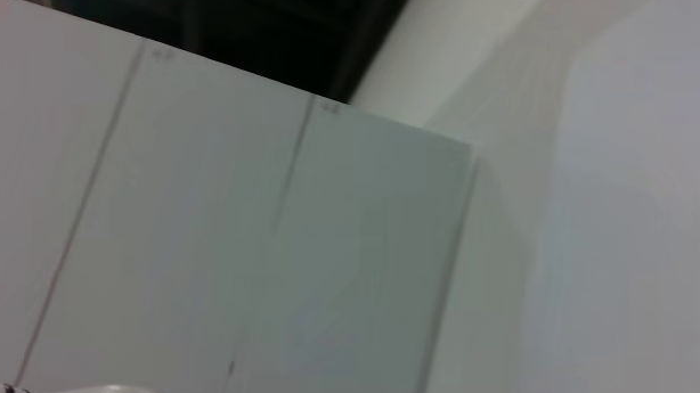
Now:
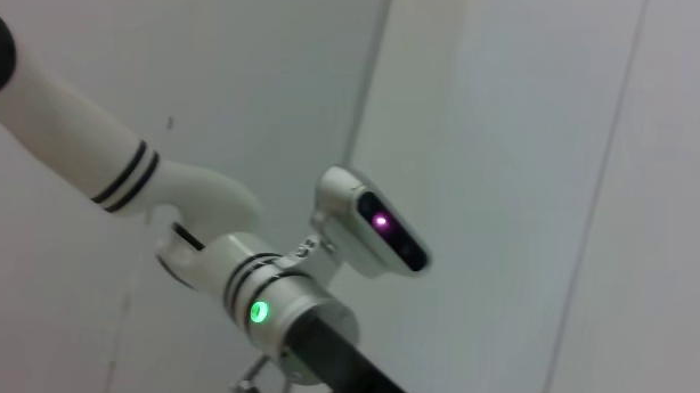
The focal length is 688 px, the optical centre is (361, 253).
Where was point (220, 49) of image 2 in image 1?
[281, 305]
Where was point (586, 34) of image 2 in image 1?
[676, 293]
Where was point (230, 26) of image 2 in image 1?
[292, 282]
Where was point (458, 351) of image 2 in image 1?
out of view
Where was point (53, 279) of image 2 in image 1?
out of view
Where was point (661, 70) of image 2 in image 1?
out of view
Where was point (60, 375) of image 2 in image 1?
out of view
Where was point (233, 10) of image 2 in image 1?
[294, 267]
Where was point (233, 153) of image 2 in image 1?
out of view
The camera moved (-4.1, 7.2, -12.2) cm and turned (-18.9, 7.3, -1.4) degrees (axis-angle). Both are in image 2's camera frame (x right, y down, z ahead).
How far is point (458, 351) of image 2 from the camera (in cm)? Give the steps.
In image 1: out of view, so can't triangulate
Depth ≈ 87.1 cm
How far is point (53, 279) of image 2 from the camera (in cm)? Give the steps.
In image 1: out of view, so can't triangulate
Depth ≈ 142.3 cm
